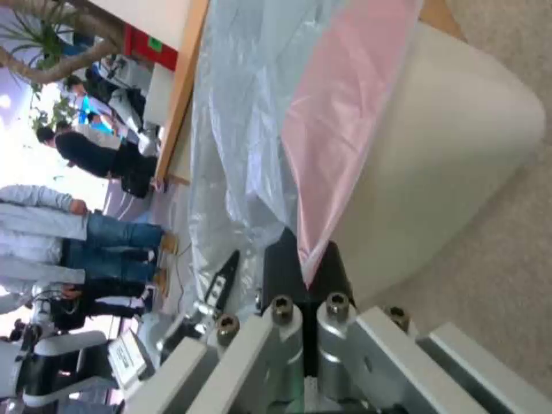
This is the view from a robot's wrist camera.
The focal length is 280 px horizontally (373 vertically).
Input: What's the camera's distance to the point at column 452, row 252? No need to be exact.
Output: 0.5 m.
Input: What's the camera's distance to the point at column 146, row 290? No need to be exact.
Output: 2.4 m.
Input: What is the Euclidean distance between the point at column 452, row 252 and the point at column 146, row 290? No need to be exact.
Output: 2.4 m.
